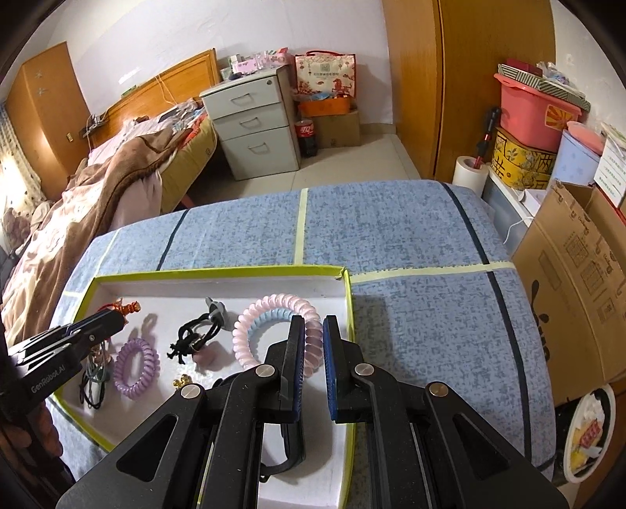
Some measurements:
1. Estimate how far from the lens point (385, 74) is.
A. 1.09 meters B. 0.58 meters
A
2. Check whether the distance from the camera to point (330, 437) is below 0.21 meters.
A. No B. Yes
B
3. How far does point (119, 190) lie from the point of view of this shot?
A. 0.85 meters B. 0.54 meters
B
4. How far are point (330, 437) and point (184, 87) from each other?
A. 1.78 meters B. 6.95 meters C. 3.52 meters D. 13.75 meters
A
